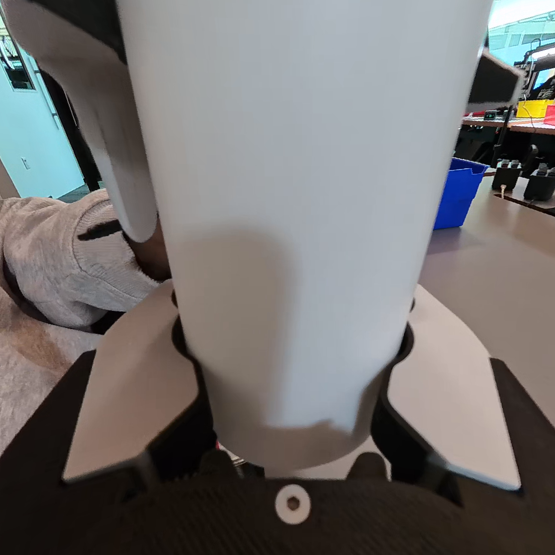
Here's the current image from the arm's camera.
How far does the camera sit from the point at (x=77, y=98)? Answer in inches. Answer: 2.9 inches
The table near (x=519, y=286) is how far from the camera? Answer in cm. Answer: 36.0 centimeters
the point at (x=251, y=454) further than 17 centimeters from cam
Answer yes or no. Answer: no
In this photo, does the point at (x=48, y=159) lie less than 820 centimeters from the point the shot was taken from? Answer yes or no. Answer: yes
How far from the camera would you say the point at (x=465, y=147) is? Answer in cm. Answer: 282.8 centimeters
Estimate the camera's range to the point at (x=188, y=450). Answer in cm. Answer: 7.0 centimeters
